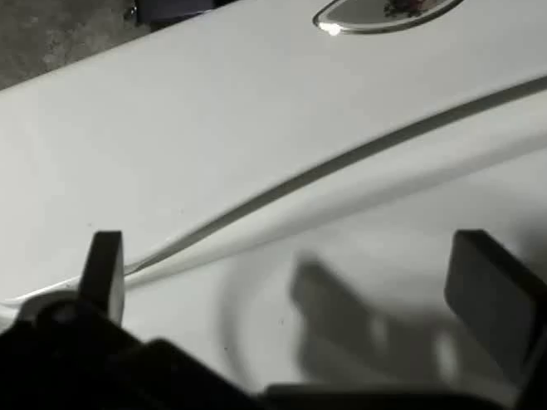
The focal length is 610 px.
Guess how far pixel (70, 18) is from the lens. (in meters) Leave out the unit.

1.051

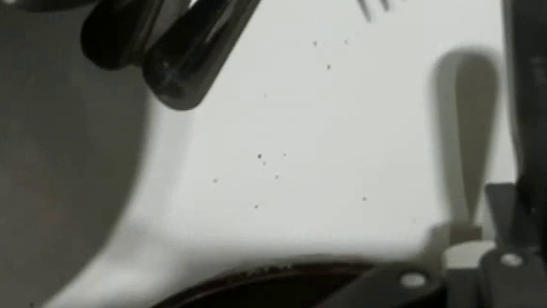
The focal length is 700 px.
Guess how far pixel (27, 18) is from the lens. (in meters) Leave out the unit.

0.238

